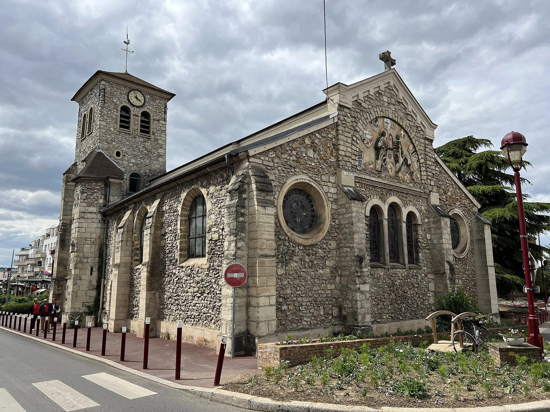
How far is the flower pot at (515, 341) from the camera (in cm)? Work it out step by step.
Edges: (503, 338), (524, 340)
True size ≈ 39.8 cm
Size in pixels = √((524 - 503)² + (340 - 338)²) = 21 px
Focal length ≈ 370 px
Depth = focal length × true size / size in pixels = 370 × 39.8 / 21 = 701.2 cm
